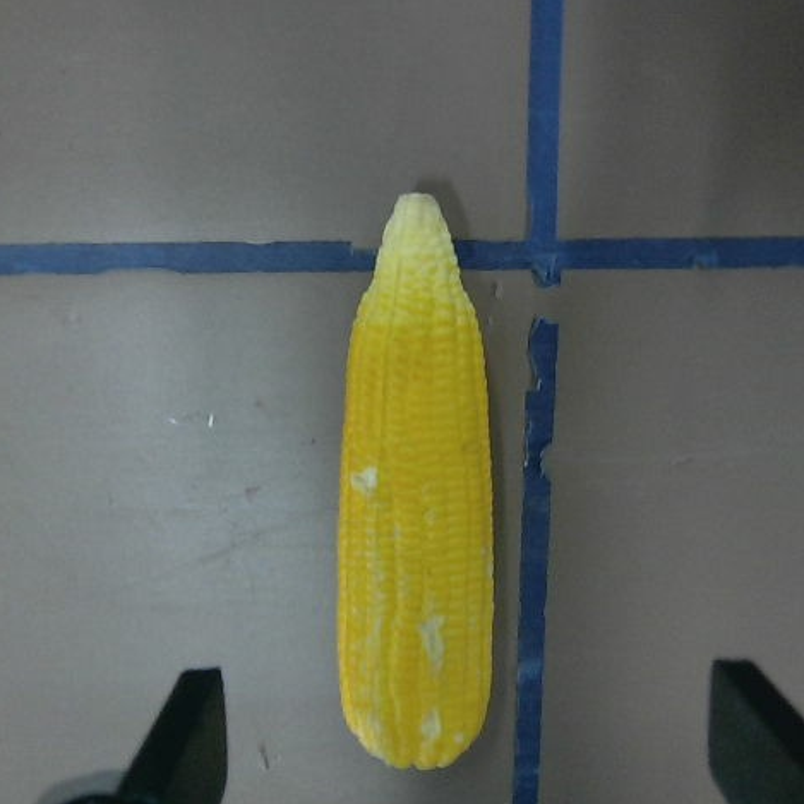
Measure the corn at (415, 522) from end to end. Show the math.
Actual size ≈ 17.8 cm
Edges: (415, 194), (415, 767)
Size in pixels = 767 - 194 = 573 px
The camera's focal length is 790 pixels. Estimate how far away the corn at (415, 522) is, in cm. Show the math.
Depth = focal length * actual size / size in pixels = 790 * 17.8 / 573 = 24.5 cm
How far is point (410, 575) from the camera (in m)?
0.234
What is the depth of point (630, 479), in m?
0.278
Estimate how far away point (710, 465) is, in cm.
27.7
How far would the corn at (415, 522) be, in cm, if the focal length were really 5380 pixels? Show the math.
Depth = focal length * actual size / size in pixels = 5380 * 17.8 / 573 = 167.1 cm
